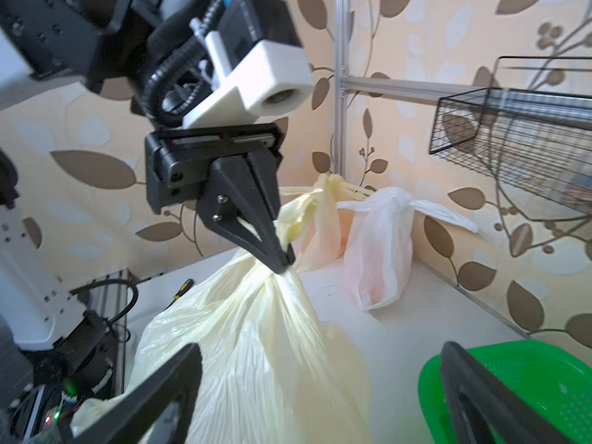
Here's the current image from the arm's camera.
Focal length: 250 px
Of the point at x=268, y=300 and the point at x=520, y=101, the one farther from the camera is the point at x=520, y=101.
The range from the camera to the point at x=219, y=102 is 159 millimeters.
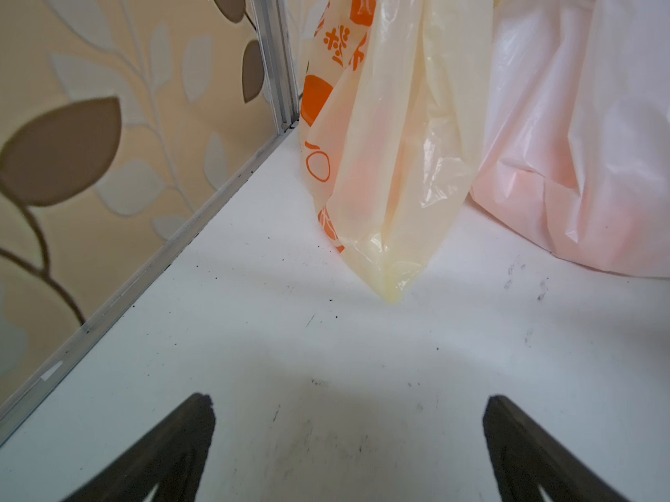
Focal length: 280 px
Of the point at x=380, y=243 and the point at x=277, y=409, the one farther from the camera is the point at x=380, y=243.
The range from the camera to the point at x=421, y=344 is 198 millimeters.
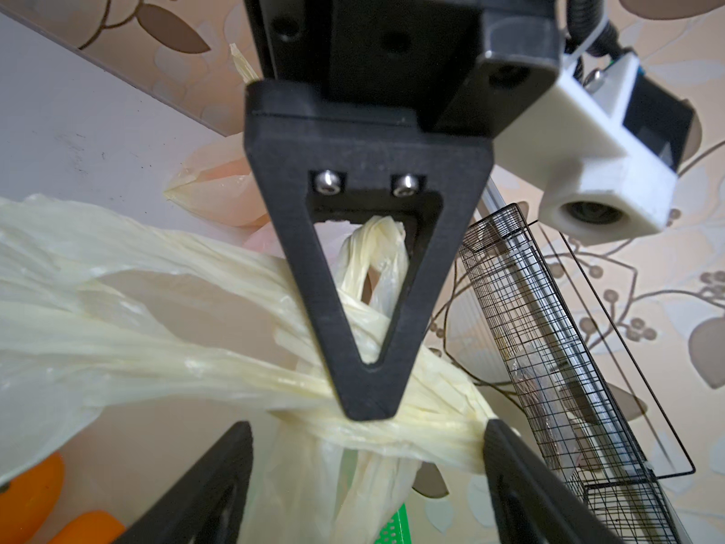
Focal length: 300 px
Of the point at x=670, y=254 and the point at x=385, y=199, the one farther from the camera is the point at x=670, y=254.
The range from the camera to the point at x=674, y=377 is 424 millimeters.
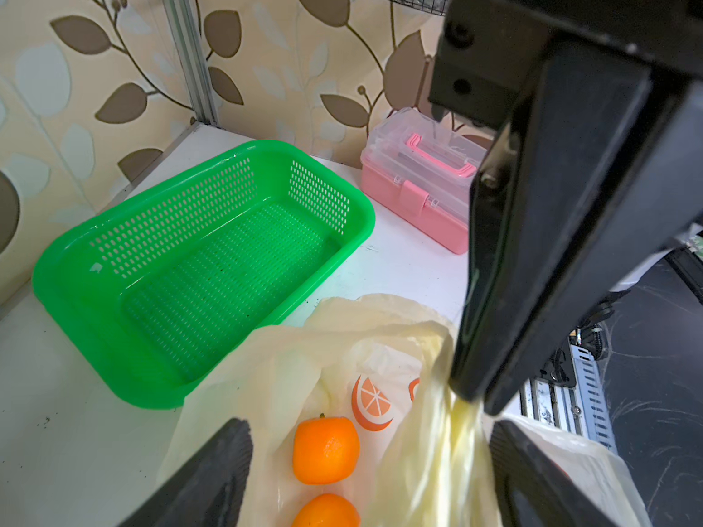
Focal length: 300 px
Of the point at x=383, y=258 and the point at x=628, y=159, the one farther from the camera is the point at x=383, y=258.
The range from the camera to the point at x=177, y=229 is 482 millimeters.
